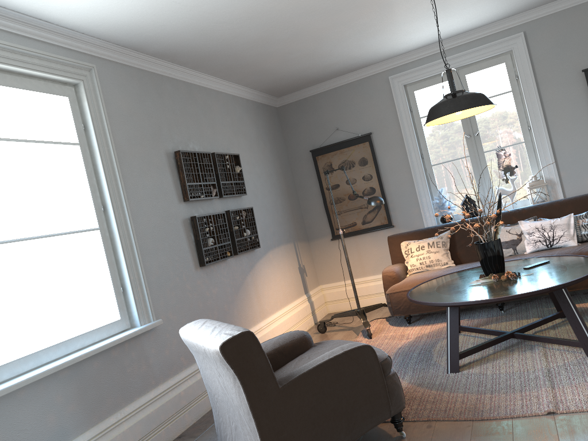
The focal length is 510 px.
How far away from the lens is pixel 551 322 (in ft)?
12.7

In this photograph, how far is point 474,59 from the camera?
17.9 ft

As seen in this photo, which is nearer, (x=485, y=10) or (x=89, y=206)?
(x=89, y=206)

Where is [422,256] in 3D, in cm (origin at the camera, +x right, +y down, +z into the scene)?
(126, 39, 501)

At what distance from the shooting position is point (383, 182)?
19.6 feet

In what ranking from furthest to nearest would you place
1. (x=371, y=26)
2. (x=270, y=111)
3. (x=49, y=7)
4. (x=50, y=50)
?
(x=270, y=111) > (x=371, y=26) > (x=50, y=50) > (x=49, y=7)

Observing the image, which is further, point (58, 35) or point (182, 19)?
point (182, 19)

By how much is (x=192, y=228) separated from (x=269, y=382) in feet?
6.92

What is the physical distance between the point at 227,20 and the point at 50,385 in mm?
2645

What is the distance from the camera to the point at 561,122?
5216 millimetres

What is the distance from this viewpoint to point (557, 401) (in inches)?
101

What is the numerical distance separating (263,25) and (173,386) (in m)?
2.74

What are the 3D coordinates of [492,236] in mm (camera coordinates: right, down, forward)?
(1398, 135, 3589)

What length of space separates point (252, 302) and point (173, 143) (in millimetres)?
1641

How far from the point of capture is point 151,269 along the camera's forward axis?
359 centimetres

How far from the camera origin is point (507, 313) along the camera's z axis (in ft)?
14.4

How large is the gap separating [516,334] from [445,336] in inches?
26.8

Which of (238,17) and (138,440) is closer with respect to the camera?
(138,440)

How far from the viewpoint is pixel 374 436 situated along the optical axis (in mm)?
2704

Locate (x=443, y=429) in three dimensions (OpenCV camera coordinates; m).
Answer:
(0.76, 1.08, 2.60)

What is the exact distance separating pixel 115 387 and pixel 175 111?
2.29 meters

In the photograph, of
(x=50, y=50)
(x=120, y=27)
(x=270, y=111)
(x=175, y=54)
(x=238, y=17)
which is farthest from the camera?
(x=270, y=111)

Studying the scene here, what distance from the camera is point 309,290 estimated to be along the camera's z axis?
6.06m
